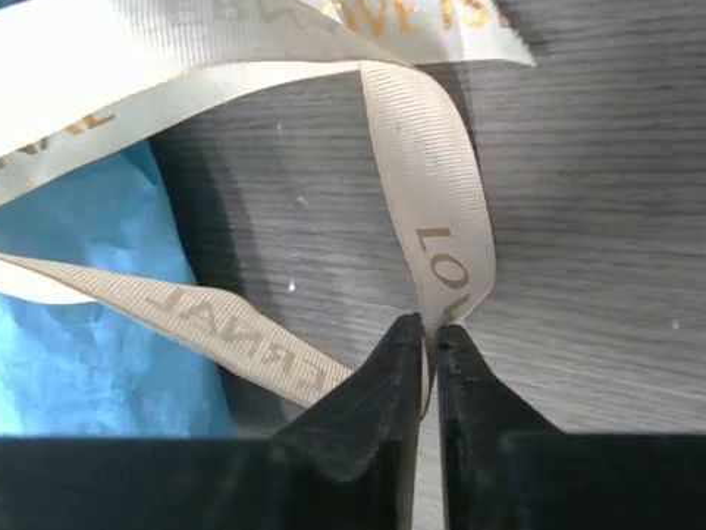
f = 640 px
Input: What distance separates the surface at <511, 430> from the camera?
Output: 3.1 in
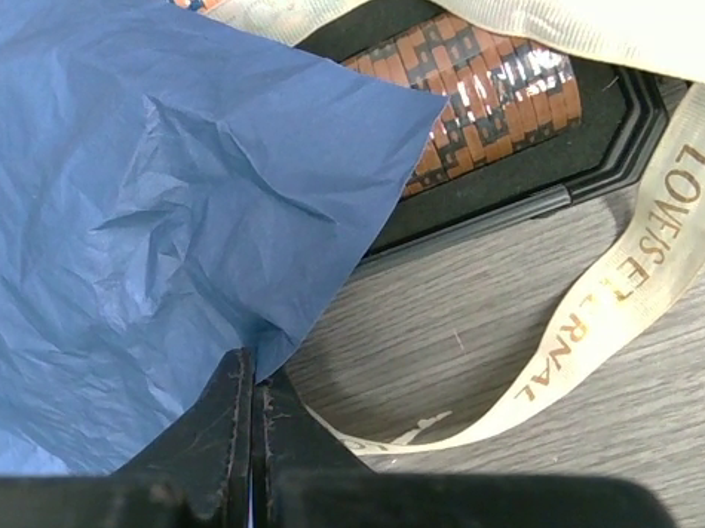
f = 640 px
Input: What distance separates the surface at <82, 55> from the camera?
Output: 6.1 in
